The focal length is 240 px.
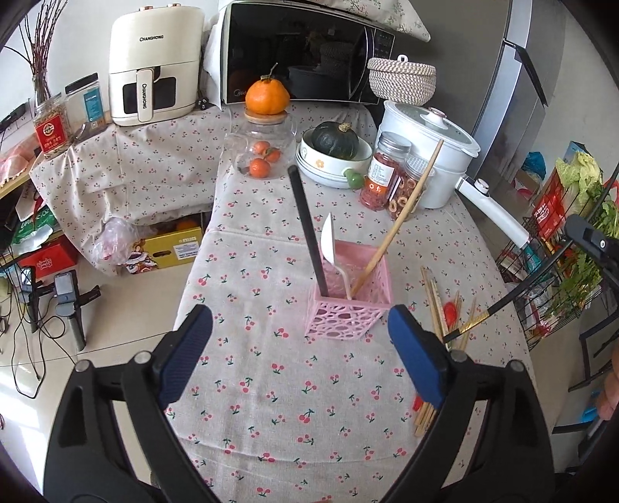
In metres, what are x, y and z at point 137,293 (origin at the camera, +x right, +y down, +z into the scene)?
(-0.476, 0.147, 0.572)

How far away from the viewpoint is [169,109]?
0.423 m

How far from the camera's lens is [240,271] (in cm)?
31.9

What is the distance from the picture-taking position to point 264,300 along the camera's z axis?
0.977ft

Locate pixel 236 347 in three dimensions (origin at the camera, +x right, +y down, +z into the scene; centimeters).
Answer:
(-7.3, 12.0, 25.1)

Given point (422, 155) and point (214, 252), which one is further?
point (422, 155)

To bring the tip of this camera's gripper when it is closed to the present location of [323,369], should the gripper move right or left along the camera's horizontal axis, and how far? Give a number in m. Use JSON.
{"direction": "right", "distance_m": 0.029}

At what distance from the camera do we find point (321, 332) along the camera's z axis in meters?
0.263

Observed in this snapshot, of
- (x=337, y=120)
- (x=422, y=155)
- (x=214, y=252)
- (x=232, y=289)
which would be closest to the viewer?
(x=232, y=289)

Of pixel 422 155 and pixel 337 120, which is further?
pixel 337 120

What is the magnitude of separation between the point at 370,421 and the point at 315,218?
1.057 ft

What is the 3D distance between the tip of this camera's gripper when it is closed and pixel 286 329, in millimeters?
162

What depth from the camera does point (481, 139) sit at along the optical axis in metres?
0.487

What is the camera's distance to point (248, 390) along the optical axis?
22.0 cm

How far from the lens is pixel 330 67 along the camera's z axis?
1.551 ft

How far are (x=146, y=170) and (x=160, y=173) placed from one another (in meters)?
0.040

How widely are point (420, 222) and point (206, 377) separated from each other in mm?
463

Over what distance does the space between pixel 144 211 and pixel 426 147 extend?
2.092 ft

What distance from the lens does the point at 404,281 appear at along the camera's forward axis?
34.5 cm

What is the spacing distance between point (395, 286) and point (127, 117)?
64.5 cm

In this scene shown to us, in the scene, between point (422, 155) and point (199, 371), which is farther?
point (422, 155)

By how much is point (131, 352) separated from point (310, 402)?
52.8cm

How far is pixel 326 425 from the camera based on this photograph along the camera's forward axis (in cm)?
20.0

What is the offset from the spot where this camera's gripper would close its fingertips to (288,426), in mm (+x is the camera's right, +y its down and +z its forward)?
(-10, 158, 66)

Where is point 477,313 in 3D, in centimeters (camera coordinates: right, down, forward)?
(31.0, 12.1, 31.4)

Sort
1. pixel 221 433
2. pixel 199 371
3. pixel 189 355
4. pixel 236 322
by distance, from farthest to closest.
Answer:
pixel 236 322
pixel 199 371
pixel 221 433
pixel 189 355

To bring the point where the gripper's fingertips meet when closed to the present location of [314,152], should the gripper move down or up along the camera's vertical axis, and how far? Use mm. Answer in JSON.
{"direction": "up", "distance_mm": 204}
